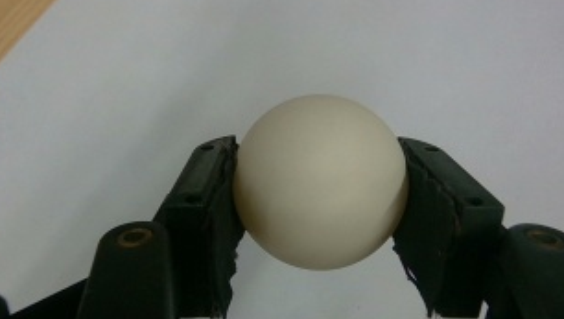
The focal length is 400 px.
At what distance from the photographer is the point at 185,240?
7.6 cm

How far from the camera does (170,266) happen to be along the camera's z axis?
2.54 inches

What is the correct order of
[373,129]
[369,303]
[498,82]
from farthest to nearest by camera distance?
[498,82]
[369,303]
[373,129]

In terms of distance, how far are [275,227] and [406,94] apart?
0.156 meters

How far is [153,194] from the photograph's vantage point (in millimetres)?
210

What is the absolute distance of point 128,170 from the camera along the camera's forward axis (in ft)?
0.700

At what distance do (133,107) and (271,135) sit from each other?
0.157m

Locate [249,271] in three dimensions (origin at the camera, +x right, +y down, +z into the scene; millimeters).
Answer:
(-16, 57, 202)

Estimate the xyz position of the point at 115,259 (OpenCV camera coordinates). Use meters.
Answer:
(-0.027, 0.016, 0.065)

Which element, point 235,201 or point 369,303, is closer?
point 235,201

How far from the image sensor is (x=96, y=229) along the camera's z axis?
0.681 feet

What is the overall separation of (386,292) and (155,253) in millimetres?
158

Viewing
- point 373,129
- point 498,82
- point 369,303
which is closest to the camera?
point 373,129

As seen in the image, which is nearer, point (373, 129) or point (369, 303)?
point (373, 129)

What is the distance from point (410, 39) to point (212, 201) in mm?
183

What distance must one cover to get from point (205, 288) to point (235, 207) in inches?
0.87

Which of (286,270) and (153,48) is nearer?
(286,270)

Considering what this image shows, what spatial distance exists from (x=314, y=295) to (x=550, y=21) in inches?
7.86

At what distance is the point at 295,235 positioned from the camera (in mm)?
85

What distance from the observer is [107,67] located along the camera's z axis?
225mm

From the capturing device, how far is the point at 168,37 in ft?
0.748

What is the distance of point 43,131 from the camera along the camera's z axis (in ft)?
0.718

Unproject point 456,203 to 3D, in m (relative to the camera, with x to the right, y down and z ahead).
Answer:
(0.032, 0.008, 0.075)
